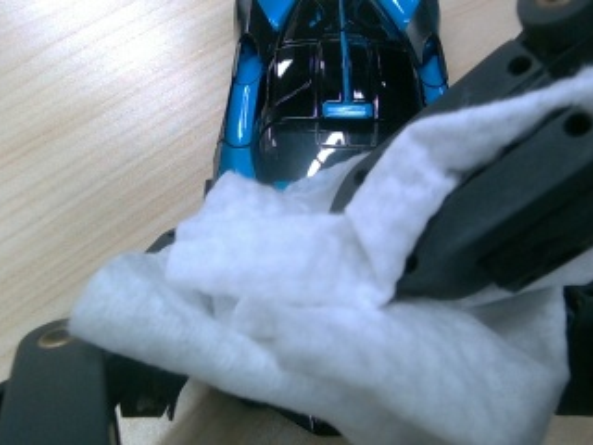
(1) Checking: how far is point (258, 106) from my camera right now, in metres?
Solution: ~0.105 meters
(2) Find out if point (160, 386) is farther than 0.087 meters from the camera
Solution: Nope
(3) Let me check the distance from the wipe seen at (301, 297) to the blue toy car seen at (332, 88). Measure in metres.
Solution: ~0.062 meters
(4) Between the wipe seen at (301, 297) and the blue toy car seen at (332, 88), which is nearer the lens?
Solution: The wipe
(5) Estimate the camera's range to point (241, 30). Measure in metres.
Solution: ~0.119 meters
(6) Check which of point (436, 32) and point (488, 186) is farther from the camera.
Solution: Point (436, 32)
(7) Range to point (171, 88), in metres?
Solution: ~0.146 meters
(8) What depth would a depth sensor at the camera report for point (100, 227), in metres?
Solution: ~0.117 meters
